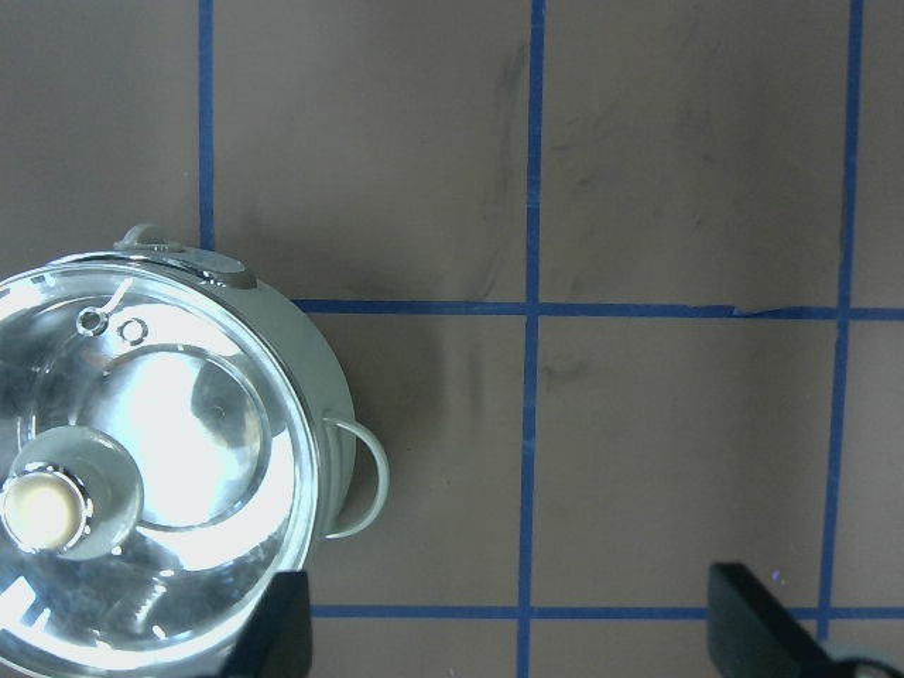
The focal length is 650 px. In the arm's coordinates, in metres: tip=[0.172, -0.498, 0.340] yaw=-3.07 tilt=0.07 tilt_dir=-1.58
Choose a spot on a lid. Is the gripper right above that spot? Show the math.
Lid: pixel (158, 495)
Going straight down, the gripper lands at: (470, 403)
Offset right in the image ≈ -0.208 m
Offset up in the image ≈ -0.047 m
Image right, in the arm's axes = (cos(yaw), sin(yaw)) = (cos(-3.07), sin(-3.07)) = (-0.997, -0.072)
Image up, in the arm's axes = (-sin(yaw), cos(yaw)) = (0.072, -0.997)
Move = offset right × image right + offset up × image up = -0.208 × (-0.997, -0.072) + (-0.047) × (0.072, -0.997) = (0.204, 0.062) m
New position = tip + move = (0.172, -0.498) + (0.204, 0.062) = (0.376, -0.436) m
Distance to move = √(0.204² + 0.062²) = 0.213 m
Lined up (within 0.02 m)? 0.213 ≥ 0.02, so no
